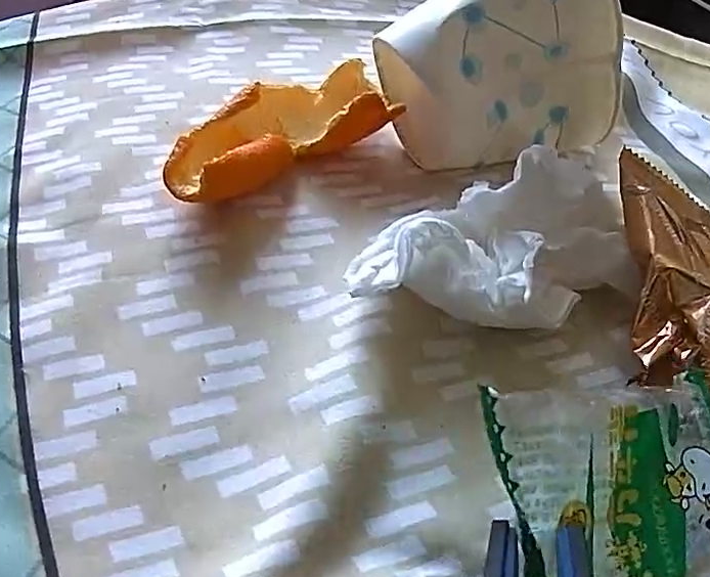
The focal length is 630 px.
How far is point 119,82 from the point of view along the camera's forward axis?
0.767ft

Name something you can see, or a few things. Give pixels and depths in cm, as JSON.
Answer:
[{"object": "cloth-covered worktop", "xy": [197, 357], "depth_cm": 15.4}]

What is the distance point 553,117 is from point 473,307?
9.9 cm

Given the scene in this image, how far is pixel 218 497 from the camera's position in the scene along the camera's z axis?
0.129 m

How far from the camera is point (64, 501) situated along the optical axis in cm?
12.2

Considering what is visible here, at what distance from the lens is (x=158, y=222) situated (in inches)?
7.23

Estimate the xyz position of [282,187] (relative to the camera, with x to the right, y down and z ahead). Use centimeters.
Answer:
(-2.4, -3.3, 20.4)

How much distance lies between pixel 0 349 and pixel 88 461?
42 millimetres

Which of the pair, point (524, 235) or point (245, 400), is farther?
point (524, 235)

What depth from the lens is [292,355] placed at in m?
0.158

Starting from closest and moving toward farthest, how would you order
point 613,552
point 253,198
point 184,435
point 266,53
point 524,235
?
point 613,552 < point 184,435 < point 524,235 < point 253,198 < point 266,53

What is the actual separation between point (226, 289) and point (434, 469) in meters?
0.074

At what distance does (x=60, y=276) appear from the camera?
16.4cm

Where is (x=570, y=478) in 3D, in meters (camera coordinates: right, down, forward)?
(0.044, 0.040, 0.123)

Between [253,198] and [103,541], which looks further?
[253,198]

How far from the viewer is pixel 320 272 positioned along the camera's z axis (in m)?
0.180

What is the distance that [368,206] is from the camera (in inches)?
8.05
